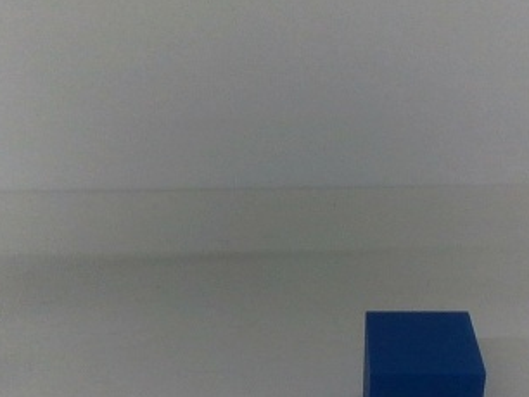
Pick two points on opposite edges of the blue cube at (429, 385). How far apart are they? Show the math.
True size ~ 5.0 cm
Edge pixels: (365, 385), (484, 385)
Apparent size = 484 - 365 = 119 px
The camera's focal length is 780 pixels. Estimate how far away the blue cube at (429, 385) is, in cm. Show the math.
Distance = focal length * true size / apparent size = 780 * 5.0 / 119 = 32.8 cm
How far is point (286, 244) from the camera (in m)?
0.56
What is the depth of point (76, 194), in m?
0.62
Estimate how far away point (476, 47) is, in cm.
59.7
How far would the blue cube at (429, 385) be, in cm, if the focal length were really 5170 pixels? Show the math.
Distance = focal length * true size / apparent size = 5170 * 5.0 / 119 = 217.2 cm
